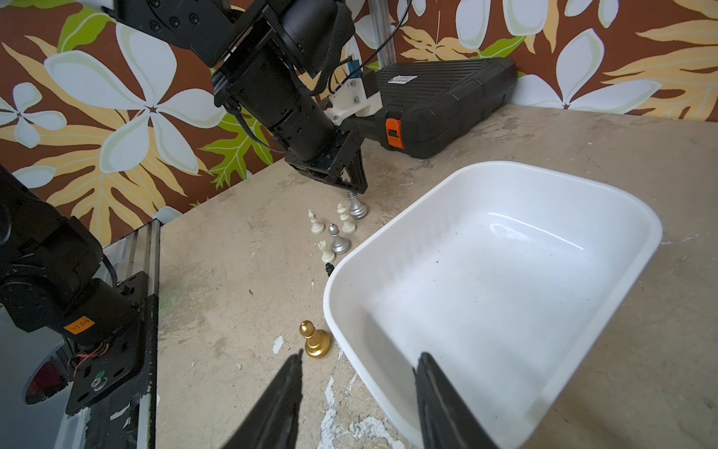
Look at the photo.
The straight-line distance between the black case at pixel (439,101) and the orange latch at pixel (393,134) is 9 centimeters.
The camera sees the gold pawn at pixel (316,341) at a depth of 24 centimeters.
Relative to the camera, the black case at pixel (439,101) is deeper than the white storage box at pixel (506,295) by 18 centimeters.
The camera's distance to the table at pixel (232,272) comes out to 37 centimeters.
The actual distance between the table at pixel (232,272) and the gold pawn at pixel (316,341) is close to 20 centimeters.
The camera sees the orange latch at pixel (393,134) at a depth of 46 centimeters.
